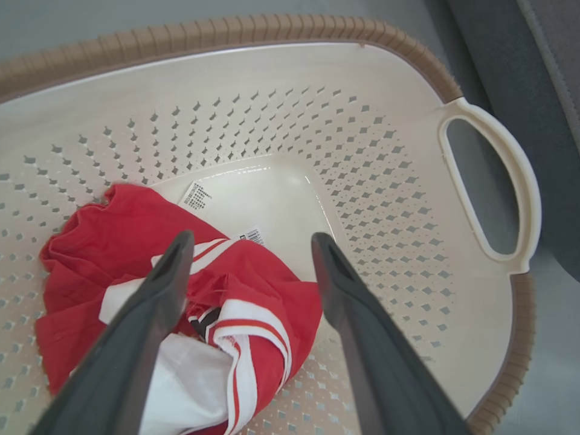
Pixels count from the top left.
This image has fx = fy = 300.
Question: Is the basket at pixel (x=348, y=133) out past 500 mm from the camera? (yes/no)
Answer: no

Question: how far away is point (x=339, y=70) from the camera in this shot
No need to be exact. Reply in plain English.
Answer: Roughly 213 mm.

